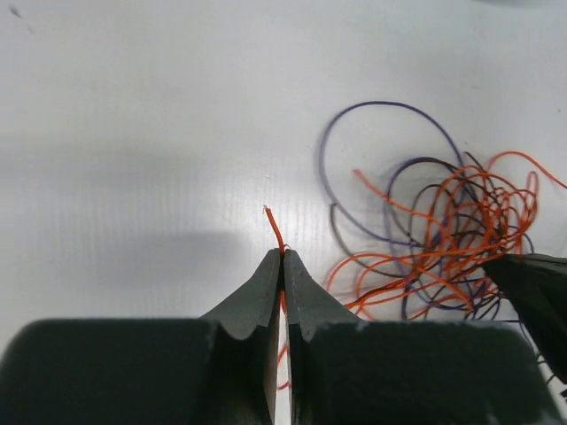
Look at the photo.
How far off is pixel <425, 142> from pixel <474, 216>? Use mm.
69
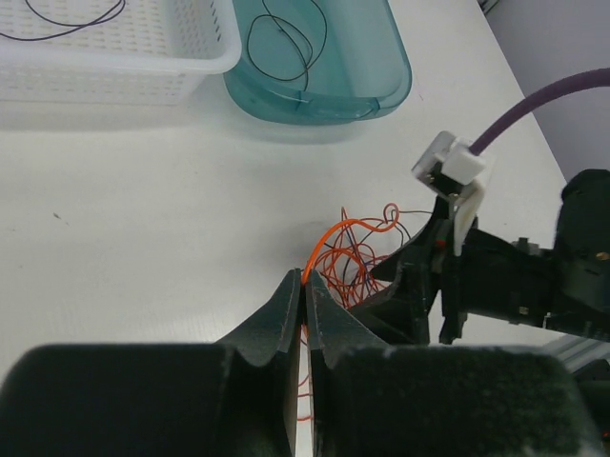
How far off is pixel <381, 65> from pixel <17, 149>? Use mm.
430
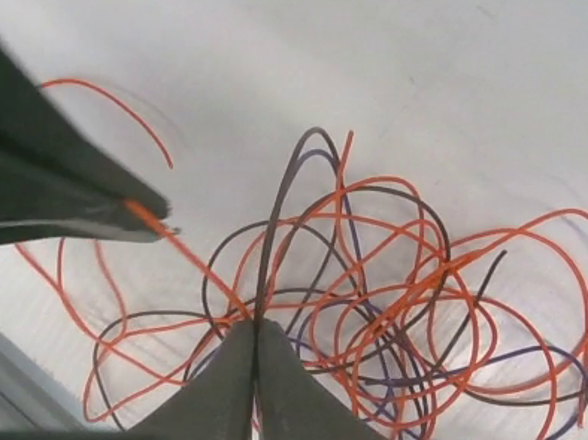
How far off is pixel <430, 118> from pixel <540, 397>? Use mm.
135
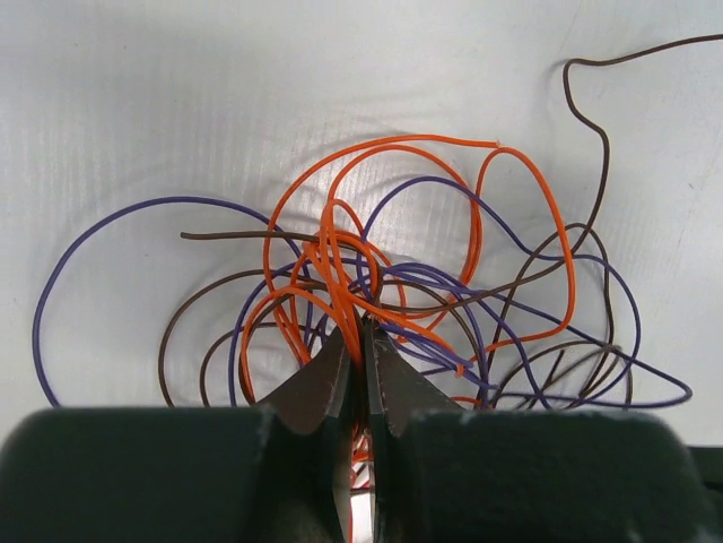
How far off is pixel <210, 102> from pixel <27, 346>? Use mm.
104
